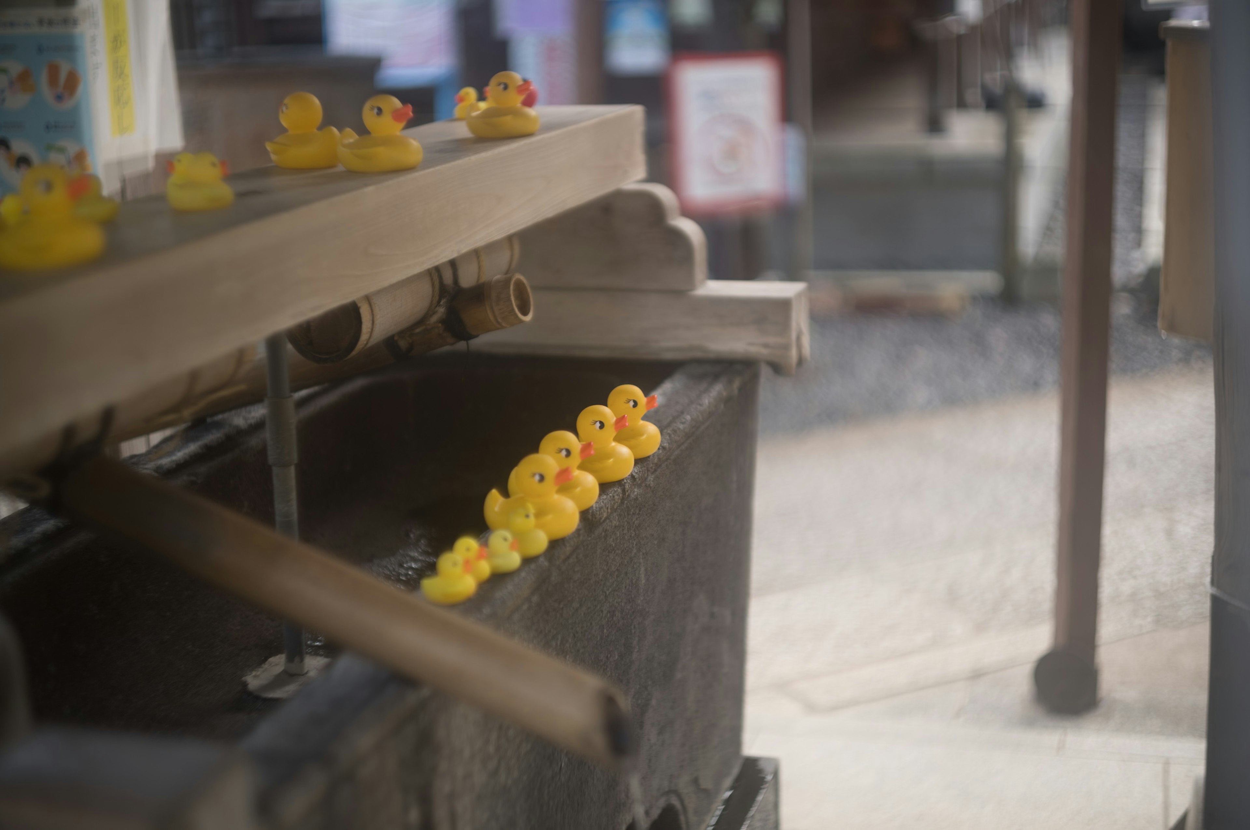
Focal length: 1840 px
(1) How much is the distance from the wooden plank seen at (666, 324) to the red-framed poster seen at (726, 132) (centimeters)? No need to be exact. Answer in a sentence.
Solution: A straight line from the wooden plank seen at (666, 324) to the red-framed poster seen at (726, 132) would be 228 cm long.
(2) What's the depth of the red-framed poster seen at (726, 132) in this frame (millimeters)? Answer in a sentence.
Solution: From the lens, the red-framed poster seen at (726, 132) is about 4190 mm away.
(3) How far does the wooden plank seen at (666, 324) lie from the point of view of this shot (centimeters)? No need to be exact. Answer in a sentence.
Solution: The range from the camera to the wooden plank seen at (666, 324) is 198 cm.
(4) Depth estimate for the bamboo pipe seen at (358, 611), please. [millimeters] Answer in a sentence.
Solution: Looking through the camera, the bamboo pipe seen at (358, 611) is about 1257 mm away.
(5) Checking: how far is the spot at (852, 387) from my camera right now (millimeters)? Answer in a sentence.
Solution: Measured from the camera, the spot at (852, 387) is 4172 mm away.
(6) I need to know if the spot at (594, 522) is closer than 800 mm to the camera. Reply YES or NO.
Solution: NO
